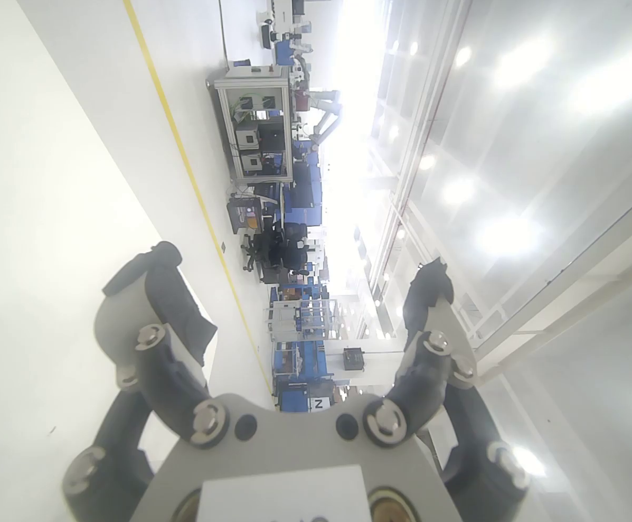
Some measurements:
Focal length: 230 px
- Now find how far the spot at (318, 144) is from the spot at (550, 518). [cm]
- 651 centimetres
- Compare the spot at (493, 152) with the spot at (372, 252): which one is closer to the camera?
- the spot at (493, 152)
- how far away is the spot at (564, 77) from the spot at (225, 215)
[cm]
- 420 centimetres
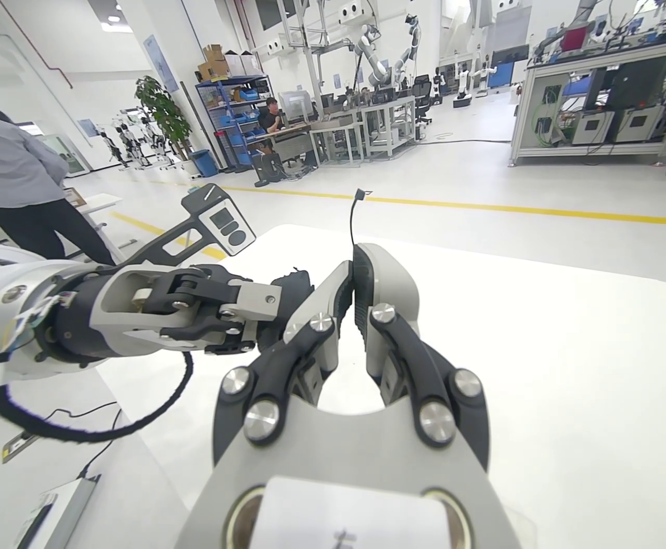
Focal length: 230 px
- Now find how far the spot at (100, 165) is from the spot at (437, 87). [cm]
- 815 centimetres
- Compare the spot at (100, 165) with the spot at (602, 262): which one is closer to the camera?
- the spot at (602, 262)
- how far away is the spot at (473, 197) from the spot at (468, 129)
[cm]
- 298 centimetres
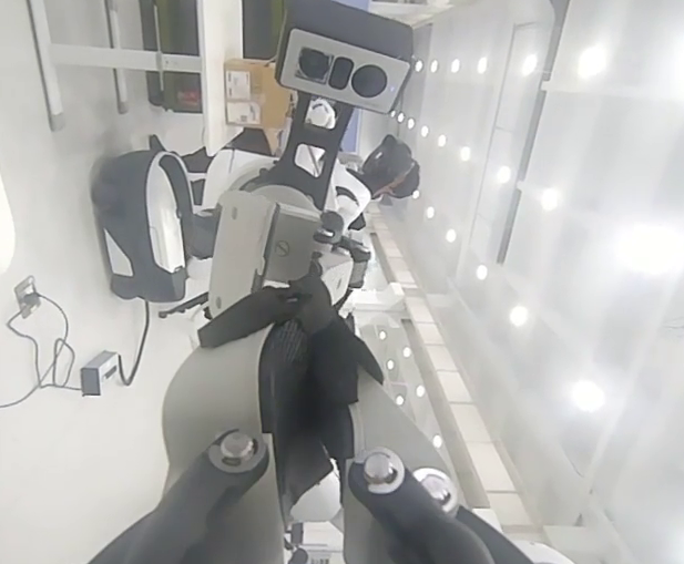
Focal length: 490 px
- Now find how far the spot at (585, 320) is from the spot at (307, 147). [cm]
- 556 centimetres
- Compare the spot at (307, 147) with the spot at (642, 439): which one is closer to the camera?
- the spot at (307, 147)
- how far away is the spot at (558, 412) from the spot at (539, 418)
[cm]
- 29 centimetres
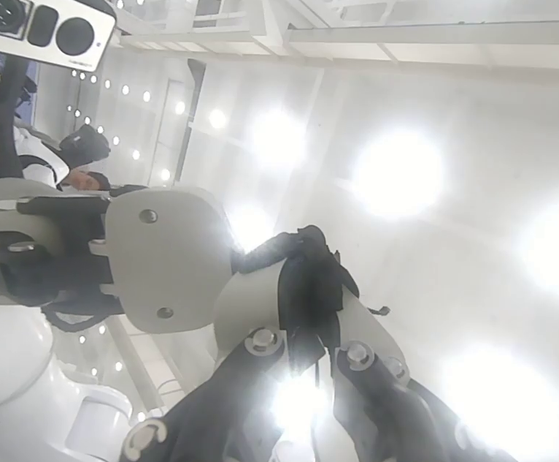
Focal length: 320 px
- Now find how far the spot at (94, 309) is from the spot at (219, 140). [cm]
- 645 centimetres
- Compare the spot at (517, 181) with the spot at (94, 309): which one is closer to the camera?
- the spot at (94, 309)
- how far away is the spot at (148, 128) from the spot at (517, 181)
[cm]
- 643 centimetres
